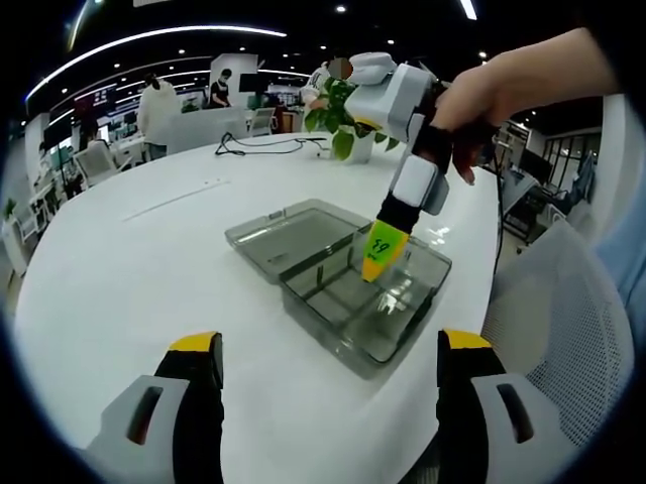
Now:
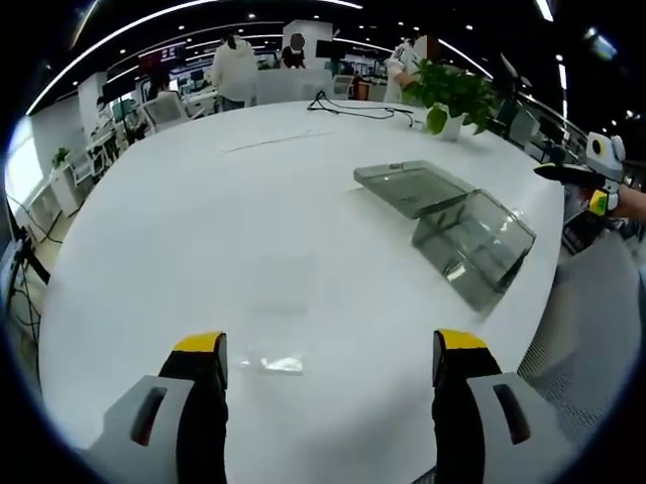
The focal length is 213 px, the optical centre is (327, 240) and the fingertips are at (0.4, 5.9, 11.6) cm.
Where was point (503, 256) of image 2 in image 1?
[410, 296]
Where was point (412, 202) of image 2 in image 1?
[277, 263]
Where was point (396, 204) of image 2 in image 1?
[261, 267]
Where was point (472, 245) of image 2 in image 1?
[368, 292]
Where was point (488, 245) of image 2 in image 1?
[390, 286]
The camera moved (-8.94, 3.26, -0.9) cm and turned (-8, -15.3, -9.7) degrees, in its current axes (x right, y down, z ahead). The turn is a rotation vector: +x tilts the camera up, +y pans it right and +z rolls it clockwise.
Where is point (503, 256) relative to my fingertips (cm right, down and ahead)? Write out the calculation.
In image 1: (410, 296)
Lens distortion: significant, but it mostly cancels in the depth
With the camera's turn undone = (410, 296) rotated by (8, 15.3, 9.7) degrees = (470, 291)
Shift in y = 291 - 256 = 35 px
Pixels from centre = 291 - 240 = 51 px
Depth = (focal length · move down - pixels from centre · move ahead) / shift = (213 · 3.26 - 51 · (-0.9)) / 35 = (694.38 - (-45.9)) / 35 = 740.28 / 35 = 21.2 cm
Right of the camera ≈ 23.3 cm
Down from the camera ≈ 2.1 cm
Offset = (right, down, depth) - fingertips = (23.3, 2.1, 21.2) - (0.4, 5.9, 11.6) = (22.9, -3.8, 9.6) cm
Is that point where the fingertips would close? no
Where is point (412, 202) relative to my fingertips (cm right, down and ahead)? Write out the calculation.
In image 1: (277, 263)
Lens distortion: small
With the camera's turn undone = (277, 263) rotated by (8, 15.3, 9.7) degrees = (334, 229)
Shift in x = 334 - 412 = -78 px
Pixels from centre = 334 - 327 = 7 px
Depth = (focal length · move right - pixels from centre · move ahead) / shift = (213 · (-8.94) - 7 · (-0.9)) / (-78) = (-1904.22 - (-6.3)) / (-78) = -1897.92 / (-78) = 24.3 cm
Right of the camera ≈ 10.3 cm
Down from the camera ≈ -4.7 cm
Offset = (right, down, depth) - fingertips = (10.3, -4.7, 24.3) - (0.4, 5.9, 11.6) = (9.9, -10.6, 12.7) cm
Is that point where the fingertips would close? no
